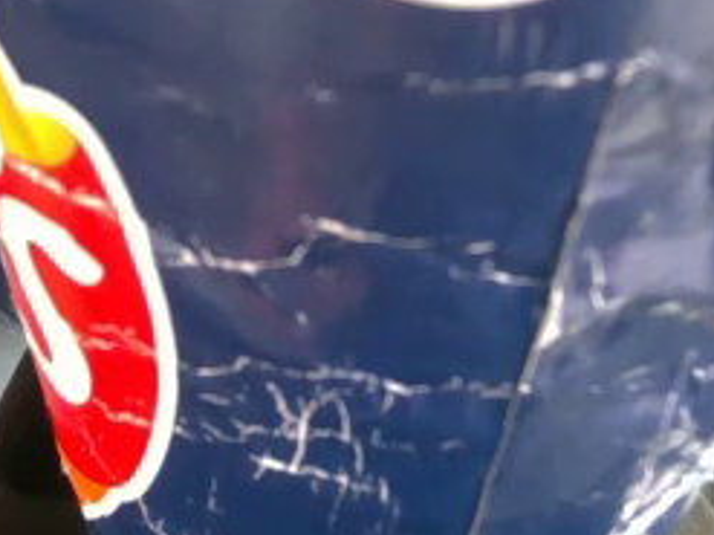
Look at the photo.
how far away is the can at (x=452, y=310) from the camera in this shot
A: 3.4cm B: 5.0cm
B
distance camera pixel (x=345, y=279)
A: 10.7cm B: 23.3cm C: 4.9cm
C
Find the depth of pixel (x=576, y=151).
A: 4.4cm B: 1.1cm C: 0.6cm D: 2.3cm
A
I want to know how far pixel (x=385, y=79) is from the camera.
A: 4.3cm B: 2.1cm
A
